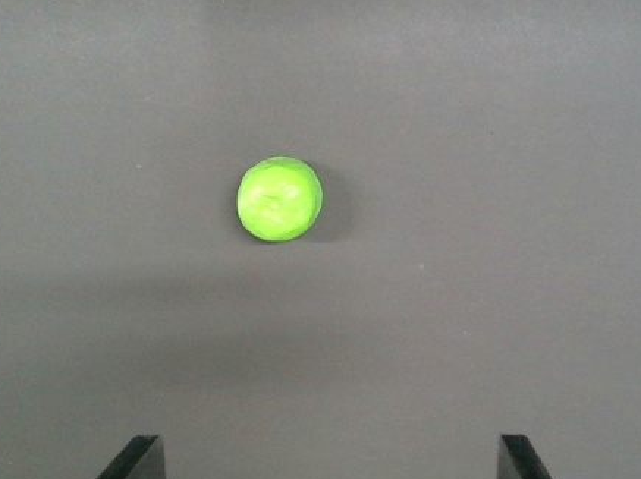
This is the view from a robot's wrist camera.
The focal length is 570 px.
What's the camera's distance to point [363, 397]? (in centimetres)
It's 60.3 cm away.

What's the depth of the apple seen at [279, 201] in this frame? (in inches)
It's roughly 19.5 in from the lens.

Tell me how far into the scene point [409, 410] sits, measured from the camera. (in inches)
Close to 23.8 in.

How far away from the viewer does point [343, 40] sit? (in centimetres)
It's about 52.3 cm away.

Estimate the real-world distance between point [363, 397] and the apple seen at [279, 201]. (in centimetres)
About 24.3 cm, straight-line.

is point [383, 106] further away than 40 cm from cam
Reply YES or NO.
YES

